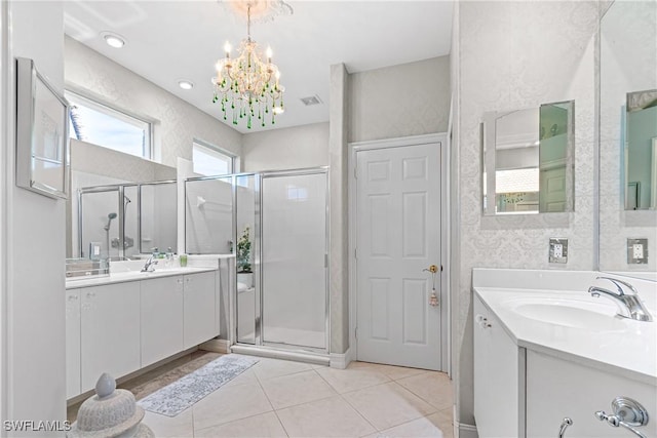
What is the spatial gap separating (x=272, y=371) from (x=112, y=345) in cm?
126

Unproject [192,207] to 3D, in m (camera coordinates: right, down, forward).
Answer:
(-1.49, -0.12, 3.52)

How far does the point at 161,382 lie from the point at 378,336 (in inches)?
73.7

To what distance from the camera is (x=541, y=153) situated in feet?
5.72

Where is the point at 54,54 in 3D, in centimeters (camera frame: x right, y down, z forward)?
(-90, -54, 105)

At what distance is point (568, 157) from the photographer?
5.60ft

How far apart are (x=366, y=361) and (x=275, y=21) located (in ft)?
9.80

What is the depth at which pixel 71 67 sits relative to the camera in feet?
8.16

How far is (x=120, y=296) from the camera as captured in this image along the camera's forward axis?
2.29 meters

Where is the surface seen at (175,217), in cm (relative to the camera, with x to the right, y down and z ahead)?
(-166, -1, 348)

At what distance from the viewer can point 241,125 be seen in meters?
4.62

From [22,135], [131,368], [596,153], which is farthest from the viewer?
[131,368]

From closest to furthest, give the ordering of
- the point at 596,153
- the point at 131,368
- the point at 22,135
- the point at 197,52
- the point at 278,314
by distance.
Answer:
the point at 22,135
the point at 596,153
the point at 131,368
the point at 197,52
the point at 278,314

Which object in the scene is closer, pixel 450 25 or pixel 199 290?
pixel 450 25

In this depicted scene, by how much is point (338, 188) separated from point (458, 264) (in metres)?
1.38

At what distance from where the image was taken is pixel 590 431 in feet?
2.45

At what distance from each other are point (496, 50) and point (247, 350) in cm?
321

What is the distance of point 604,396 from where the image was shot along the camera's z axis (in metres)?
0.73

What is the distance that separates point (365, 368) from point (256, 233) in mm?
1690

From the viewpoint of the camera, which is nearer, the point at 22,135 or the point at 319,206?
the point at 22,135

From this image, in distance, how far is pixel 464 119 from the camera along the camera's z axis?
1.85 meters

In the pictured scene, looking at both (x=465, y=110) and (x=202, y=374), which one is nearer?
(x=465, y=110)

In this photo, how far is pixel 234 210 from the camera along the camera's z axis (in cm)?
346
